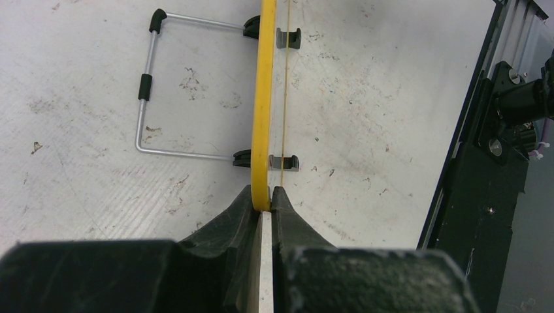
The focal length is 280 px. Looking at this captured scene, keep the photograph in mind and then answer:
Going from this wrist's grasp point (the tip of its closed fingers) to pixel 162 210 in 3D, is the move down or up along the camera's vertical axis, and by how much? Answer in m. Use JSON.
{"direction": "down", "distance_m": 0.033}

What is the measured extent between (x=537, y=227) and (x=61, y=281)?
64.0 centimetres

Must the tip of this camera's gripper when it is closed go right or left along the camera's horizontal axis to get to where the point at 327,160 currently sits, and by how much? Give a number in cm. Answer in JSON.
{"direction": "right", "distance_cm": 6.9}

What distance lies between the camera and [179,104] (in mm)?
300

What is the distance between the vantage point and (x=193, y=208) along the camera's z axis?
28.5cm

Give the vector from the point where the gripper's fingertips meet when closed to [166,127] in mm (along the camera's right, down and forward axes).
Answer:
(-107, -51, 141)

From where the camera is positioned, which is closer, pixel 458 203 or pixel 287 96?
pixel 287 96

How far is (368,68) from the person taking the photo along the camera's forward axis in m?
0.400

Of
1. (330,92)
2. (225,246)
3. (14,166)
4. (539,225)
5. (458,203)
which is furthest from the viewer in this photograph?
(539,225)

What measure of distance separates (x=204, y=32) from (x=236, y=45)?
0.039 m

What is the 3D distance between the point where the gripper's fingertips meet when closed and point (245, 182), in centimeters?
16.1

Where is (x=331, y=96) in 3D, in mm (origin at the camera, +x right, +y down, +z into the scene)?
(73, -83, 368)

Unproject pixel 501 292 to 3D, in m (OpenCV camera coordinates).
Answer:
(0.329, 0.193, 0.407)

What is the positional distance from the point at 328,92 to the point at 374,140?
0.090 m

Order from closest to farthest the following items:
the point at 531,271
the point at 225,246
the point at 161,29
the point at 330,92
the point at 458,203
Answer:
the point at 225,246 → the point at 161,29 → the point at 330,92 → the point at 458,203 → the point at 531,271

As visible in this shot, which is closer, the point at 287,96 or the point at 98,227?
the point at 98,227

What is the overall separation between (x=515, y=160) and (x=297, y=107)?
405 mm

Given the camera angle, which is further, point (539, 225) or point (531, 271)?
point (539, 225)

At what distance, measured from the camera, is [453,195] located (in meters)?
0.407

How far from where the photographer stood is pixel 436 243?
1.254 feet

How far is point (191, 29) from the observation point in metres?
0.320

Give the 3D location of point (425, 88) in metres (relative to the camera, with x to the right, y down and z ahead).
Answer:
(0.232, -0.111, 0.433)

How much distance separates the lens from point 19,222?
235mm

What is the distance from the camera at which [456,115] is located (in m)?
0.448

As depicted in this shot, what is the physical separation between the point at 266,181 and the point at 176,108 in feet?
0.762

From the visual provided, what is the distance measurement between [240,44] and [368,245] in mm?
290

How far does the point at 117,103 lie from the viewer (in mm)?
279
